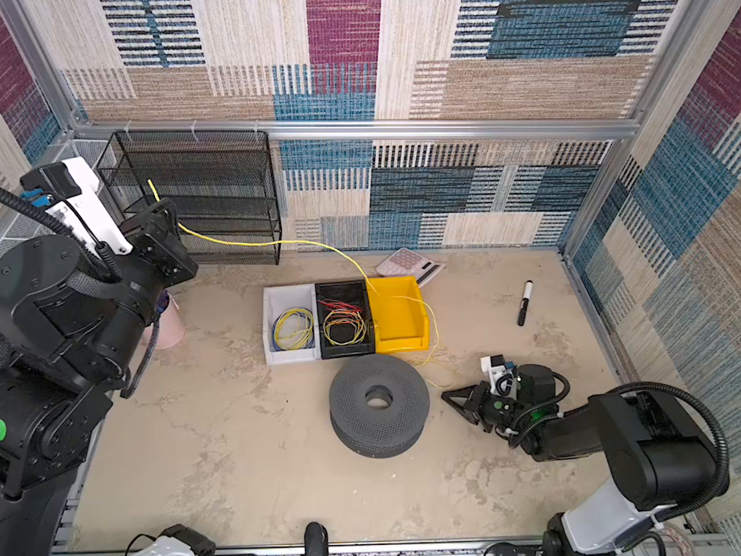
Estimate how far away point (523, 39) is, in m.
0.86
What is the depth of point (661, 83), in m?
0.90
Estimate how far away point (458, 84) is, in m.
0.93
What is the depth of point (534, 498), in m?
0.83
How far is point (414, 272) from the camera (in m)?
1.17
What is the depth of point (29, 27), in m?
0.80
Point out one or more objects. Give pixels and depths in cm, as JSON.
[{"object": "grey perforated cable spool", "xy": [396, 426], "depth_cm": 84.9}, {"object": "yellow plastic bin", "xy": [396, 330], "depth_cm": 107.8}, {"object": "blue cable in white bin", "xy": [293, 328], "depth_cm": 101.6}, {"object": "red cable in black bin", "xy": [339, 305], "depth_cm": 101.4}, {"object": "yellow cable in white bin", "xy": [294, 327], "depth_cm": 101.8}, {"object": "black plastic bin", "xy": [343, 308], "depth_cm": 101.6}]
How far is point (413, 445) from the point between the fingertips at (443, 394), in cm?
12.2
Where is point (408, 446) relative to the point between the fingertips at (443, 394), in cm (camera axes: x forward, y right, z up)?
-4.3, -7.9, -9.5
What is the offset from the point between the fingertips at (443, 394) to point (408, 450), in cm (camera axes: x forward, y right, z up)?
-4.3, -7.9, -10.3
